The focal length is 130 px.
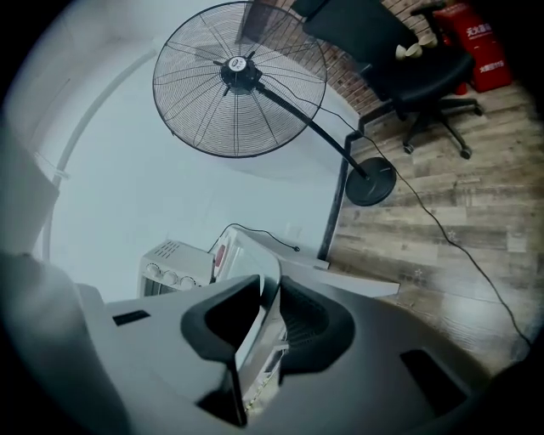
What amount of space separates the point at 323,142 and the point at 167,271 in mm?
1247

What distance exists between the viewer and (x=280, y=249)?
771 millimetres

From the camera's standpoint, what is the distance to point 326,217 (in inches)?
36.63

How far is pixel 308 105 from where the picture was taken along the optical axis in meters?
0.478

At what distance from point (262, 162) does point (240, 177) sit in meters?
0.162

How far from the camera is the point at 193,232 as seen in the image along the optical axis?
59.5cm

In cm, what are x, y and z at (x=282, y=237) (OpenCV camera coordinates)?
(5.9, 13.5, 78.6)

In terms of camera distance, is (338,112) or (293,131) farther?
(338,112)

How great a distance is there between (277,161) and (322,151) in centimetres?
42.8

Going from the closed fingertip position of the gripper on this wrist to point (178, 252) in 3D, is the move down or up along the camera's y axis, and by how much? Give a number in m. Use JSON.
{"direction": "down", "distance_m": 0.102}

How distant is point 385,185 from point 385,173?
9.0 centimetres

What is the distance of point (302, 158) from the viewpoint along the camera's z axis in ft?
2.779

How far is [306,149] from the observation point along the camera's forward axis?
2.831 feet

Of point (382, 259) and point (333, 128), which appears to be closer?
point (382, 259)

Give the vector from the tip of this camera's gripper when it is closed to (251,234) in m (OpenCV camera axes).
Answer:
(-0.116, 0.050, 0.600)

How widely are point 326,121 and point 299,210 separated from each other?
0.870m

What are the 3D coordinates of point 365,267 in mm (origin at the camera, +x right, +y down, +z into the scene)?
(538, 302, 626)

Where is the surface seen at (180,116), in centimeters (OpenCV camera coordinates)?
(-40.3, -43.2, 40.1)

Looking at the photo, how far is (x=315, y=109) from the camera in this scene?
0.468m

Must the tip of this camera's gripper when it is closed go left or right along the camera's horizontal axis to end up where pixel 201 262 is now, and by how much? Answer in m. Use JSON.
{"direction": "left", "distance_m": 0.289}

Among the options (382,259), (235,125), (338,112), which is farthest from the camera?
(338,112)

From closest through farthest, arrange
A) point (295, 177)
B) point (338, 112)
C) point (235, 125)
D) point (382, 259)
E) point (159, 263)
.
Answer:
1. point (159, 263)
2. point (235, 125)
3. point (382, 259)
4. point (295, 177)
5. point (338, 112)

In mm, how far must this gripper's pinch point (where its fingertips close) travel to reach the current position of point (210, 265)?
486

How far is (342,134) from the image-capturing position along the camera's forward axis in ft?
3.362

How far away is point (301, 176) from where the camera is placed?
843mm

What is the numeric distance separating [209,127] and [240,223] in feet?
1.626

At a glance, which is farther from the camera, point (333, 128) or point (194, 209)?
point (333, 128)
